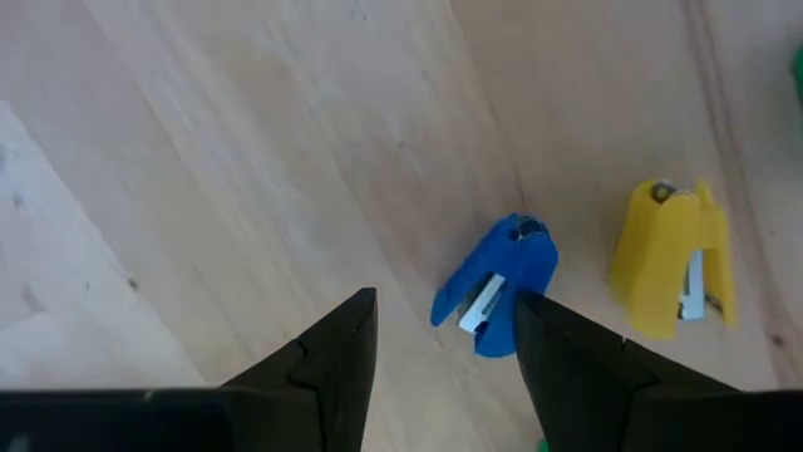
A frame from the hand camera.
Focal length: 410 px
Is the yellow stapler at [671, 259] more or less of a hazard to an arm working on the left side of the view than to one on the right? less
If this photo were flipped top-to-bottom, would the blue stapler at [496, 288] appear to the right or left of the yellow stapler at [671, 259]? left
